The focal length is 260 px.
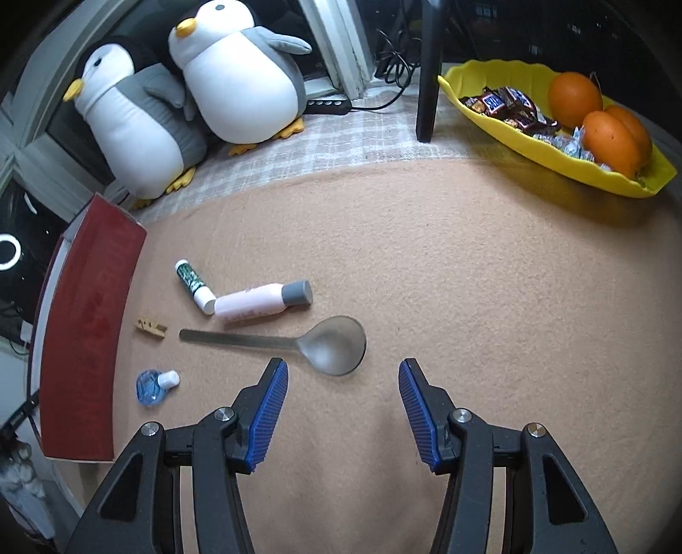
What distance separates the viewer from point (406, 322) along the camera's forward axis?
6.09 inches

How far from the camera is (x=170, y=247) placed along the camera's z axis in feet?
0.82

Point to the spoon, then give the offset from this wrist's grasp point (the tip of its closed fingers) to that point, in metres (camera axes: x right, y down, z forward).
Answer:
(299,343), offset (-0.029, -0.006, 0.038)

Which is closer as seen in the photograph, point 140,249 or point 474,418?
point 474,418

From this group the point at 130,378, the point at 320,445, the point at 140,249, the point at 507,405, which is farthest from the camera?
the point at 140,249

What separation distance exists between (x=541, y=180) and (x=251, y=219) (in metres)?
0.26

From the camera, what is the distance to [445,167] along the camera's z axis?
0.19 meters

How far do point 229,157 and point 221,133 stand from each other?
0.04 m

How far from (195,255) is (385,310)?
19.2 cm

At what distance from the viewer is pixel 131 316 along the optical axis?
9.19 inches

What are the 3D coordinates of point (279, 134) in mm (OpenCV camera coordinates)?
(-75, -193, 265)

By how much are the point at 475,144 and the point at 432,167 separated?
0.06 m

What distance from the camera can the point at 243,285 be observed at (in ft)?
0.65

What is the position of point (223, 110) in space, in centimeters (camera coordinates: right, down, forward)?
(-13.0, -20.3, 21.2)

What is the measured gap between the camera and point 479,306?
145mm

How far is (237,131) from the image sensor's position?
243 mm

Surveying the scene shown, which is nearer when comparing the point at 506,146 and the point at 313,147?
the point at 506,146

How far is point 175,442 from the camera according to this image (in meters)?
0.06
